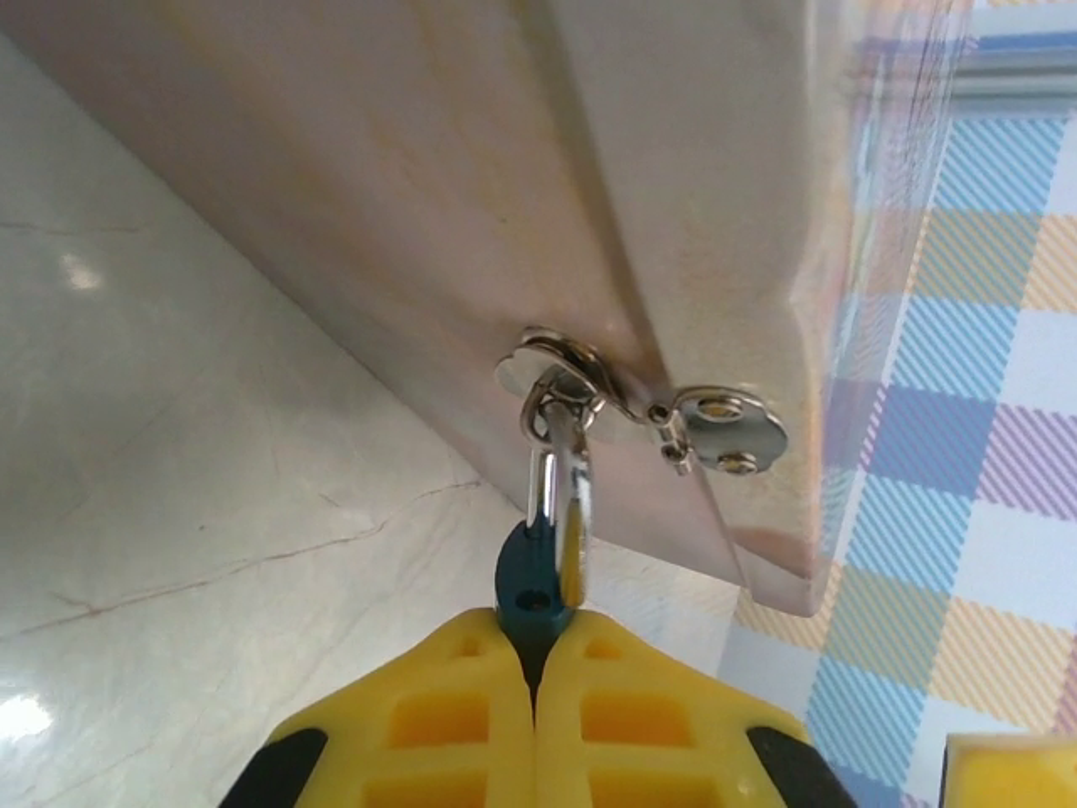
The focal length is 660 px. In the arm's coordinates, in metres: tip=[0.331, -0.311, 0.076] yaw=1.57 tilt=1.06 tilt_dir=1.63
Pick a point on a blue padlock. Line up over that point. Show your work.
Blue padlock: at (535, 583)
Going straight down, the gripper lands at: (261, 546)
Gap right in the picture ≈ -0.003 m
Gap up in the picture ≈ 0.015 m (measured parallel to the ground, though from here the point appears below the landing spot)
Picture right, in the arm's axes = (cos(yaw), sin(yaw)) = (cos(1.57), sin(1.57)) = (0.001, 1.000)
Picture up, in the arm's axes = (-sin(yaw), cos(yaw)) = (-1.000, 0.001)
Move = gap right × picture right + gap up × picture up = -0.003 × (0.001, 1.000) + 0.015 × (-1.000, 0.001) = (-0.015, -0.003) m
Target = tip + move = (0.331, -0.311) + (-0.015, -0.003) = (0.316, -0.314) m
Length of the move = √((-0.015)² + (-0.003)²) = 0.015 m
Lined up to begin with (within 0.02 m)? 0.015 < 0.02, so yes
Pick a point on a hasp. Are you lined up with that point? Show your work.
Hasp: at (564, 372)
Going straight down, the gripper lands at: (261, 546)
Gap right in the picture ≈ 0.003 m
Gap up in the picture ≈ 0.042 m
Picture right, in the arm's axes = (cos(yaw), sin(yaw)) = (cos(1.57), sin(1.57)) = (0.001, 1.000)
Picture up, in the arm's axes = (-sin(yaw), cos(yaw)) = (-1.000, 0.001)
Move = gap right × picture right + gap up × picture up = 0.003 × (0.001, 1.000) + 0.042 × (-1.000, 0.001) = (-0.042, 0.003) m
Target = tip + move = (0.331, -0.311) + (-0.042, 0.003) = (0.289, -0.308) m
Length of the move = √((-0.042)² + 0.003²) = 0.042 m
Lined up (within 0.02 m)? 0.042 ≥ 0.02, so no
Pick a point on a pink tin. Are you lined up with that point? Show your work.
Pink tin: at (423, 186)
Going straight down, the gripper lands at: (261, 546)
Gap right in the picture ≈ -0.012 m (measured parallel to the ground, though from here the point appears right of the landing spot)
Gap up in the picture ≈ 0.064 m
Picture right, in the arm's axes = (cos(yaw), sin(yaw)) = (cos(1.57), sin(1.57)) = (0.001, 1.000)
Picture up, in the arm's axes = (-sin(yaw), cos(yaw)) = (-1.000, 0.001)
Move = gap right × picture right + gap up × picture up = -0.012 × (0.001, 1.000) + 0.064 × (-1.000, 0.001) = (-0.064, -0.012) m
Target = tip + move = (0.331, -0.311) + (-0.064, -0.012) = (0.267, -0.323) m
Length of the move = √((-0.064)² + (-0.012)²) = 0.065 m
Lined up (within 0.02 m)? 0.065 ≥ 0.02, so no
